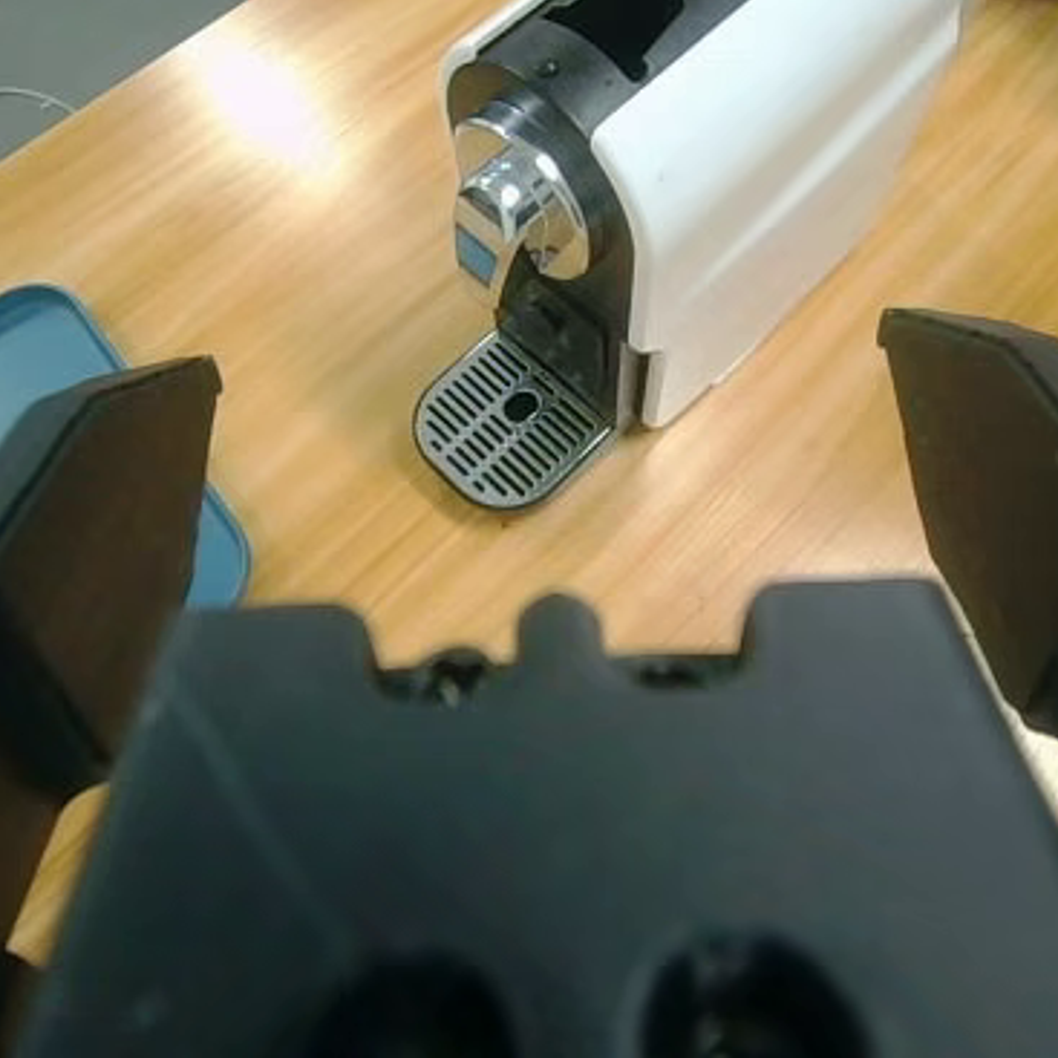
In terms of distance to the camera, between the grate and the machine at (681,122) the larger belongs to the grate.
To fit around the grate, the fingers should spread 82 mm.
In the real scene, the grate at (503,425) and the machine at (681,122) are separated by 196 mm, point to point.
